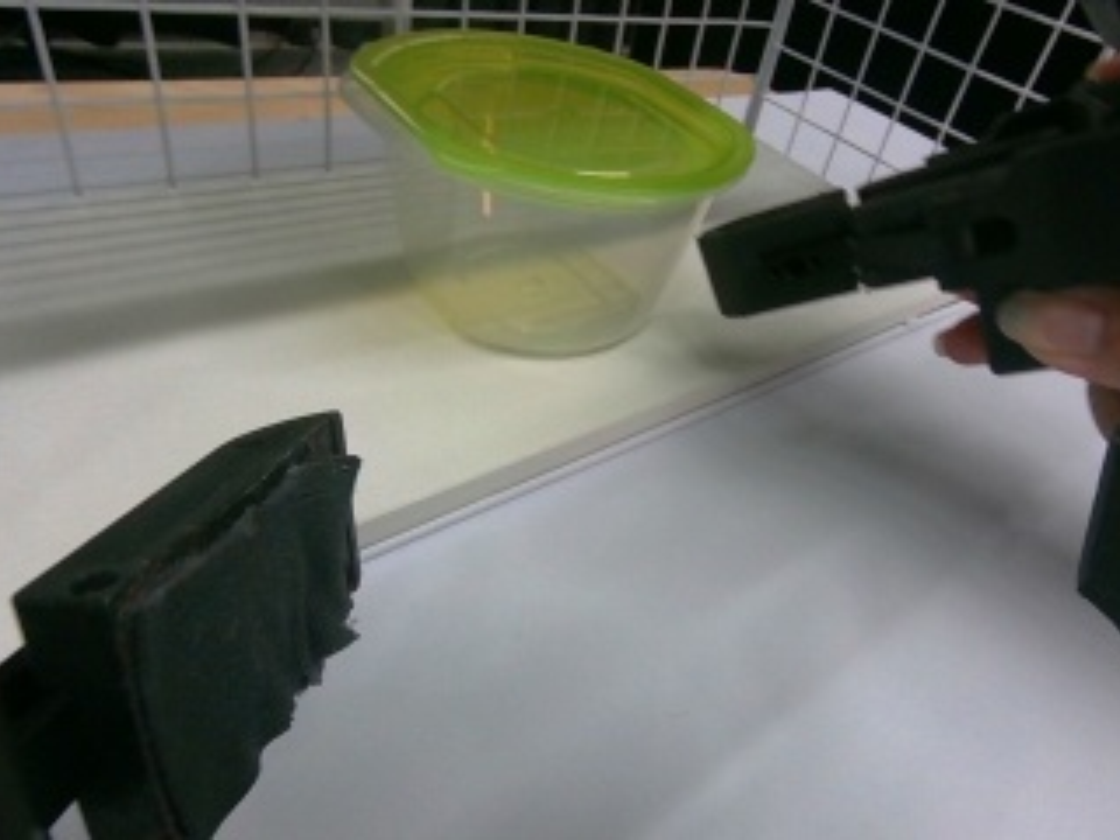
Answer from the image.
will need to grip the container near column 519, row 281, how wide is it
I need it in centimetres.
~9.7 centimetres
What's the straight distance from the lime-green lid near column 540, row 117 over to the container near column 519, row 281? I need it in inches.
~2.6 inches
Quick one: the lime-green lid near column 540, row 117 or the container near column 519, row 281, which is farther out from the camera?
The lime-green lid
